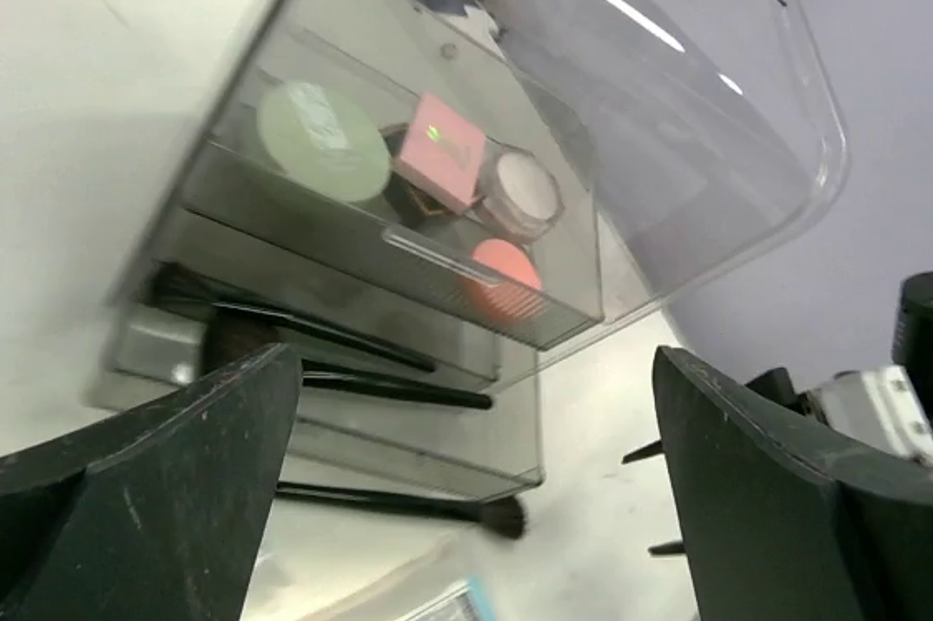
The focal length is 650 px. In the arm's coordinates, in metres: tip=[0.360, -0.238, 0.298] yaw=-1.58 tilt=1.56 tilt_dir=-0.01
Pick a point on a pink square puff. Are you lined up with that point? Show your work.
Pink square puff: pixel (439, 156)
Spot straight below the gripper: (146, 593)
Gap right in the picture ≈ 0.054 m
Gap up in the picture ≈ 0.229 m
Picture right, in the arm's axes = (cos(yaw), sin(yaw)) = (cos(-1.58), sin(-1.58)) = (-0.009, -1.000)
Picture up, in the arm's axes = (-sin(yaw), cos(yaw)) = (1.000, -0.009)
Move = gap right × picture right + gap up × picture up = 0.054 × (-0.009, -1.000) + 0.229 × (1.000, -0.009) = (0.229, -0.056) m
New position = tip + move = (0.360, -0.238) + (0.229, -0.056) = (0.589, -0.294) m
Distance to move = √(0.229² + (-0.056)²) = 0.236 m
Lined up (within 0.02 m)? 0.236 ≥ 0.02, so no
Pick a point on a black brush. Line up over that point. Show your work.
Black brush: pixel (502, 517)
Spot straight below the gripper: (146, 593)
Gap right in the picture ≈ 0.216 m
Gap up in the picture ≈ 0.084 m
Picture right, in the arm's axes = (cos(yaw), sin(yaw)) = (cos(-1.58), sin(-1.58)) = (-0.009, -1.000)
Picture up, in the arm's axes = (-sin(yaw), cos(yaw)) = (1.000, -0.009)
Move = gap right × picture right + gap up × picture up = 0.216 × (-0.009, -1.000) + 0.084 × (1.000, -0.009) = (0.082, -0.217) m
New position = tip + move = (0.360, -0.238) + (0.082, -0.217) = (0.442, -0.455) m
Distance to move = √(0.082² + (-0.217)²) = 0.232 m
Lined up before the move (within 0.02 m)? 0.232 ≥ 0.02, so no
